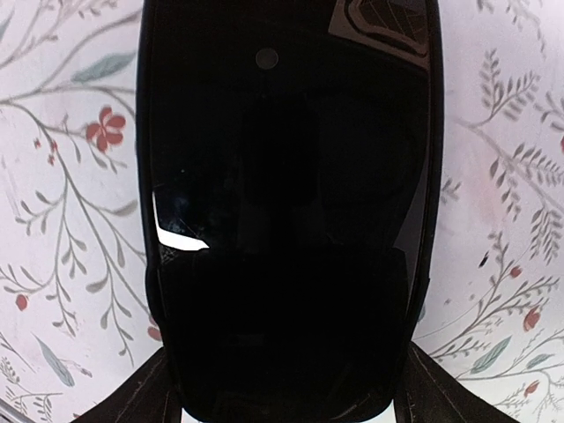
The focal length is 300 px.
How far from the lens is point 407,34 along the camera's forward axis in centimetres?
6.7

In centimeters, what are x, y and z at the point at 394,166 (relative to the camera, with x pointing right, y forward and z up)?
(2.8, 7.2, 1.1)

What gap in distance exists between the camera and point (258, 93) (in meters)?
0.07

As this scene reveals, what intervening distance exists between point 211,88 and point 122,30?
0.05 m

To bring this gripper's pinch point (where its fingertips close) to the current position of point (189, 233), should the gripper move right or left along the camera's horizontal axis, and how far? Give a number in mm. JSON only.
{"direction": "left", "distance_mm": 24}

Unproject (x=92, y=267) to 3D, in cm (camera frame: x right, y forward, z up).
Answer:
(-6.9, 9.2, -2.1)

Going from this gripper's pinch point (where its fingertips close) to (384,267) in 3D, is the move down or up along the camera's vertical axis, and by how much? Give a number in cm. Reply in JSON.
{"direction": "up", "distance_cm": 3.7}

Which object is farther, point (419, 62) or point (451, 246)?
point (451, 246)

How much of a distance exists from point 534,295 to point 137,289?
161mm

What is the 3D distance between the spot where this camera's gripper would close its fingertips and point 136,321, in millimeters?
56

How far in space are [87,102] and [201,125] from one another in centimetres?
5.3

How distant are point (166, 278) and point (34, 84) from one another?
9.3 cm

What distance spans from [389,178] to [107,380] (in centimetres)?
13.6

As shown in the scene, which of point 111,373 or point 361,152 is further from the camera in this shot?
point 111,373

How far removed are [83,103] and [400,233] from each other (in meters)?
0.11

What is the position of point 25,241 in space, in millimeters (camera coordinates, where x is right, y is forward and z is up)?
(-105, 91, -13)

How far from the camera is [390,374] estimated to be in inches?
3.27

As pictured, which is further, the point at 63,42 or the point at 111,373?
the point at 111,373

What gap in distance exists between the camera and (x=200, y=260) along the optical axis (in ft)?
0.24

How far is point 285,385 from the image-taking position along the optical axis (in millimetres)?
82

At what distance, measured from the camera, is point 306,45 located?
0.212ft

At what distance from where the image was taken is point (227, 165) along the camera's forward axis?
6.8cm

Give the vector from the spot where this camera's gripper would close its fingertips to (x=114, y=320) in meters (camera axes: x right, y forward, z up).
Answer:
(-0.065, 0.003, 0.011)

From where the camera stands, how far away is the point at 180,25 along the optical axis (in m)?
0.06

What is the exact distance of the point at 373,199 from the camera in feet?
0.24
